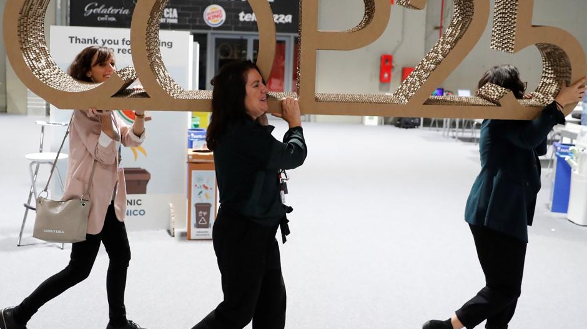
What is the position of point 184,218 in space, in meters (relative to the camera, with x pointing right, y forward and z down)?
(-0.89, 5.16, 0.44)

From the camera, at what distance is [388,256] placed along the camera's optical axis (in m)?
4.72

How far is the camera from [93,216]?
2.75 metres

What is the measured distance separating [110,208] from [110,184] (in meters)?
0.12

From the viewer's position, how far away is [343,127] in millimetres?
14144

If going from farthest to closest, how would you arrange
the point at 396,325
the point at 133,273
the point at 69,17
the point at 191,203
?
the point at 69,17, the point at 191,203, the point at 133,273, the point at 396,325

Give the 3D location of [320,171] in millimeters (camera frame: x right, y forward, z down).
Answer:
(350, 8210, 97)

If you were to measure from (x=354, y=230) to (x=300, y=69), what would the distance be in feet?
11.4

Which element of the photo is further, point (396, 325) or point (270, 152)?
point (396, 325)

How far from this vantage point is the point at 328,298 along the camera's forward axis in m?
3.81

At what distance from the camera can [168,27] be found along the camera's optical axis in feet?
46.5

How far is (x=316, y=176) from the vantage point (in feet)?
25.8

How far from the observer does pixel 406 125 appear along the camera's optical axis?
14.4 m

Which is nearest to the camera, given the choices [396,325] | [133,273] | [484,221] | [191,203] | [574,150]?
[484,221]

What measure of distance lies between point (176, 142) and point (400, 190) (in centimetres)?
308

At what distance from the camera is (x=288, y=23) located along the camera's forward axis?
565 inches

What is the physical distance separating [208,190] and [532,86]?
12.3 meters

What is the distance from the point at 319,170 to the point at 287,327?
5010 mm

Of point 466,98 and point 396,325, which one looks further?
point 396,325

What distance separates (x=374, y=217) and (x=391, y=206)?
0.56 m

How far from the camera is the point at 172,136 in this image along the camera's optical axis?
513cm

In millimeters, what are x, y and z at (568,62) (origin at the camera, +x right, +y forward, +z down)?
(930, 2175, -347)

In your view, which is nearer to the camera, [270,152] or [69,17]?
[270,152]
